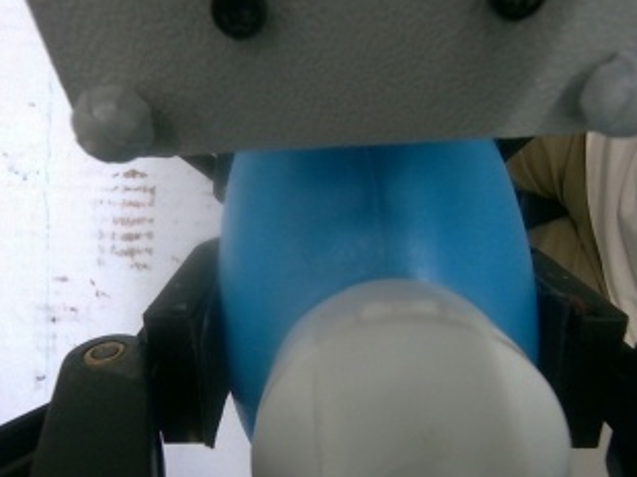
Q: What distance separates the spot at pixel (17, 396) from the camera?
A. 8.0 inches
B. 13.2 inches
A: B
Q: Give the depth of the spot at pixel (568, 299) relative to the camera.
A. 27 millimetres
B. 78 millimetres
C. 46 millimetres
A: B
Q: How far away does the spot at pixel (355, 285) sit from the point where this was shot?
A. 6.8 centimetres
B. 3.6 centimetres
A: A
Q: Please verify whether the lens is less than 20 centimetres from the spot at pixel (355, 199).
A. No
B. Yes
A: B
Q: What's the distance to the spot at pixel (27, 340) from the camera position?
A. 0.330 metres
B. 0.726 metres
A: A
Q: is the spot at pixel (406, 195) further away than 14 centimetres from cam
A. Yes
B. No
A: B
